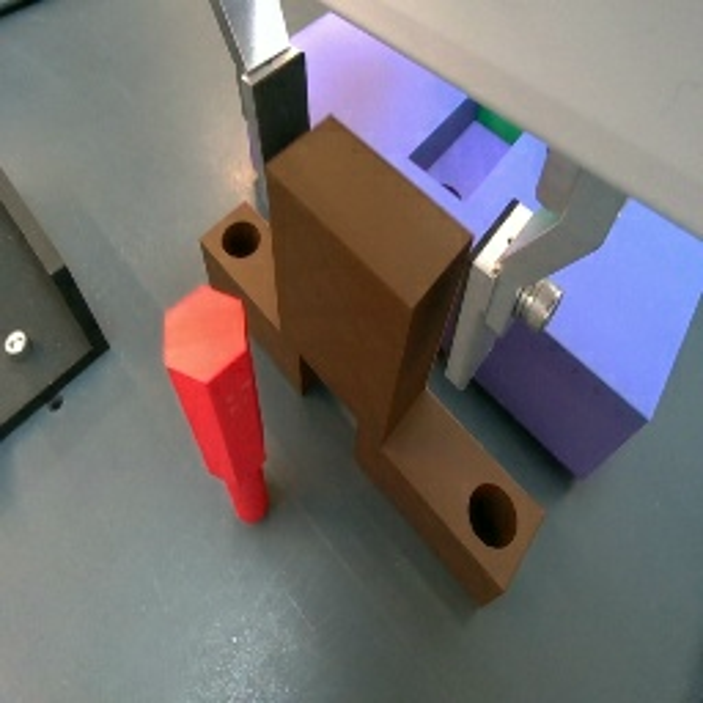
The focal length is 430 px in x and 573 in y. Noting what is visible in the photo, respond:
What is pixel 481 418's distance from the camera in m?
0.215

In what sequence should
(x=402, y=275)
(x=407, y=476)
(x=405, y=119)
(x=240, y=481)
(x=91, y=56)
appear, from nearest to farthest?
1. (x=402, y=275)
2. (x=240, y=481)
3. (x=407, y=476)
4. (x=405, y=119)
5. (x=91, y=56)

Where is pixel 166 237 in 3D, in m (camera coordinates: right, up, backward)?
(-0.105, 0.050, -0.252)

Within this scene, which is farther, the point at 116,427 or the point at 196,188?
the point at 196,188

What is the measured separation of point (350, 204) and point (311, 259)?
0.78 inches

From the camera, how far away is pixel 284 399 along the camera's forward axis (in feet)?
0.700

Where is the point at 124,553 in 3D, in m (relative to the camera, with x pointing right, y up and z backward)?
(-0.092, -0.064, -0.180)

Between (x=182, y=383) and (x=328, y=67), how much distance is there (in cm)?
18.3

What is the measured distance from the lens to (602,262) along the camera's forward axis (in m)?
0.189

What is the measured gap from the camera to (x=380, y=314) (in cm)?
12.7

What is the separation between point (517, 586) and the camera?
0.183 metres

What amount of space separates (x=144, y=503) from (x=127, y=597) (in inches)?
1.14

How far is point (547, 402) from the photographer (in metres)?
0.189

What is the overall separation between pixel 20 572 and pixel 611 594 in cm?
24.9

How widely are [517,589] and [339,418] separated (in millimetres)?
97

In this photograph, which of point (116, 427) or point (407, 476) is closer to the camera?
point (407, 476)

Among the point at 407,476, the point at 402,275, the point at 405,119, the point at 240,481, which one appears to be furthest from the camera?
the point at 405,119

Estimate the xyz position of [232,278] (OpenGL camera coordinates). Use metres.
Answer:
(-0.053, 0.026, -0.205)

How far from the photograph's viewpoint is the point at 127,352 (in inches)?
8.61

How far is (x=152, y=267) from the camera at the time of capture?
242 millimetres

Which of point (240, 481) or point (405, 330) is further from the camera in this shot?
point (240, 481)

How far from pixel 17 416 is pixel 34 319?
0.041 m

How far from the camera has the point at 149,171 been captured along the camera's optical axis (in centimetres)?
27.4
